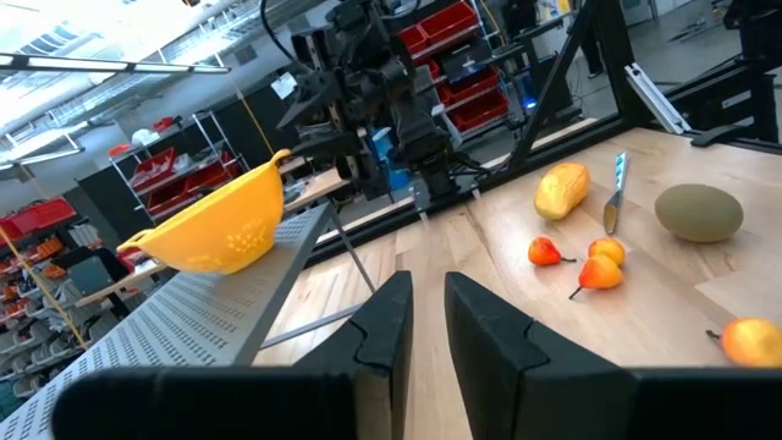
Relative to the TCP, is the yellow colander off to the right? Nope.
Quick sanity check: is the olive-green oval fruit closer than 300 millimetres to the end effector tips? Nope.
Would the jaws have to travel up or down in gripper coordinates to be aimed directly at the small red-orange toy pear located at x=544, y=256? Down.
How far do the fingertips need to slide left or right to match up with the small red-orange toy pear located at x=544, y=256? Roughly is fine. Right by 155 millimetres.
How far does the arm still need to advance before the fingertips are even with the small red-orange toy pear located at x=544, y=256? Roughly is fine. 304 millimetres.
